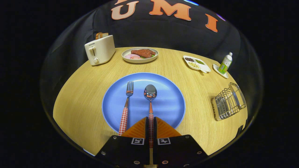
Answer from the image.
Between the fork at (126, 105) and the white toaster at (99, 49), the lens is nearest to the fork.
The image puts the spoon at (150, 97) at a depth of 19.1 cm.
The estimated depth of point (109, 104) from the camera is 16.9 cm.
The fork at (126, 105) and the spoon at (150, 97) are 6.4 cm apart.
